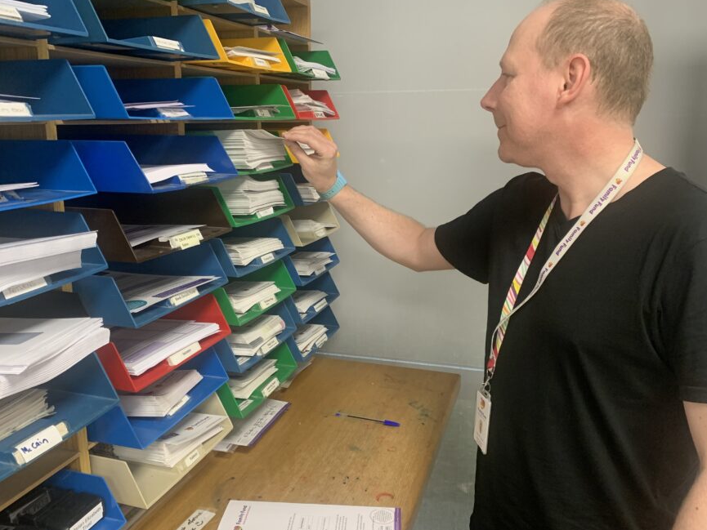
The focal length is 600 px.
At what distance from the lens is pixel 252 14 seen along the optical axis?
1.51 metres

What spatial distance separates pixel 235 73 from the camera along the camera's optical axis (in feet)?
5.02

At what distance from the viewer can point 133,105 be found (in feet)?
3.53

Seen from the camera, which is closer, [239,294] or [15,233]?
[15,233]

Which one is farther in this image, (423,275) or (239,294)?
(423,275)

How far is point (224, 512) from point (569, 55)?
113 centimetres

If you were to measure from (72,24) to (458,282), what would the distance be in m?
1.52

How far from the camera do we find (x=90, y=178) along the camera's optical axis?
95 centimetres

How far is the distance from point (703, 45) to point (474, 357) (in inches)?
47.0

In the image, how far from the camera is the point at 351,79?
211cm

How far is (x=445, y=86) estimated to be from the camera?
2022 mm

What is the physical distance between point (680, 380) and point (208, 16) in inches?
50.3

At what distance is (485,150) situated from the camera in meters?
2.03

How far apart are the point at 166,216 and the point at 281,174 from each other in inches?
16.5

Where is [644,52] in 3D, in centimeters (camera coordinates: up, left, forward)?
(36, -49, 104)

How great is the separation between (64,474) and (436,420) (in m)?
1.00

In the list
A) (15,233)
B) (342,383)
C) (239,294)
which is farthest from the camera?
(342,383)

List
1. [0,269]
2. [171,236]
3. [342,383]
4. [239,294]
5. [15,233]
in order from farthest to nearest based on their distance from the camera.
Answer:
1. [342,383]
2. [239,294]
3. [171,236]
4. [15,233]
5. [0,269]

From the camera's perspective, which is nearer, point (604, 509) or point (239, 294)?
point (604, 509)

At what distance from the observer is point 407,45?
2.03m

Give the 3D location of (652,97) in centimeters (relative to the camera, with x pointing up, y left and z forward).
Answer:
(51, -91, 186)

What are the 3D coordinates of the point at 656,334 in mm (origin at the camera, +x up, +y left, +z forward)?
(-110, -481, 961)

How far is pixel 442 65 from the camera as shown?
2.01m
